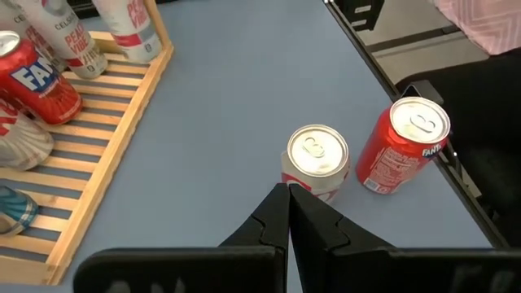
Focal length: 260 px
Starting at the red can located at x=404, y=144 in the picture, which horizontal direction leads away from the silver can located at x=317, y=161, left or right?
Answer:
right
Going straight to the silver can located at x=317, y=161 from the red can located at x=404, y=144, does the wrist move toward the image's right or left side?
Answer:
left
